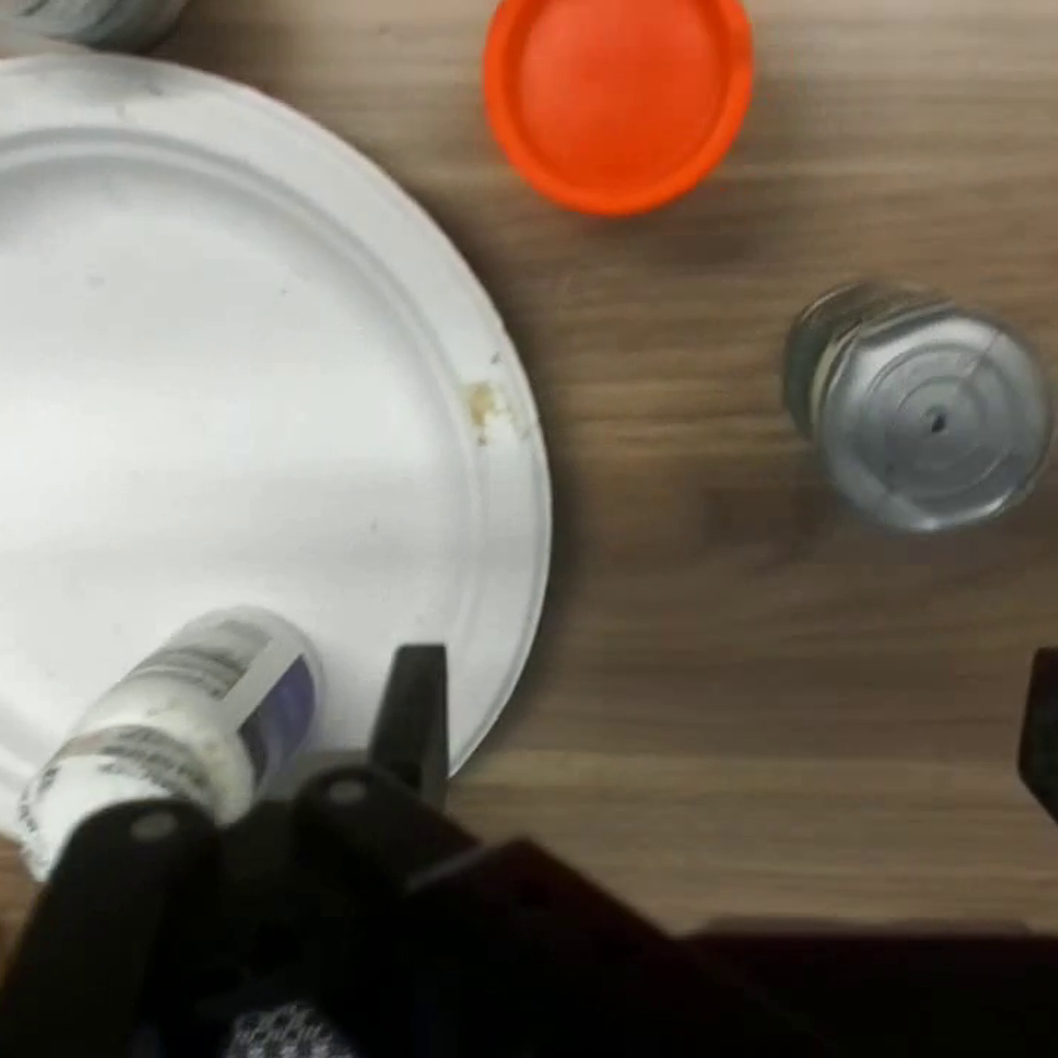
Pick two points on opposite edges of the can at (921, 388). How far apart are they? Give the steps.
Real size ~ 4.3 cm
Endpoints: (865, 516), (958, 307)
Size in the image = sqrt((958 - 865)**2 + (516 - 307)**2) = 229 px
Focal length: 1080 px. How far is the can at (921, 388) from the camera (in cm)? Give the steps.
Depth = focal length * real size / size in the image = 1080 * 4.3 / 229 = 20.3 cm
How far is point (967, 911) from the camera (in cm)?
31.0
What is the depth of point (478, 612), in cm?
28.1
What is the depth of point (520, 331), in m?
0.274
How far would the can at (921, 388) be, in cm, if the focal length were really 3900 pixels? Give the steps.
Depth = focal length * real size / size in the image = 3900 * 4.3 / 229 = 73.2 cm
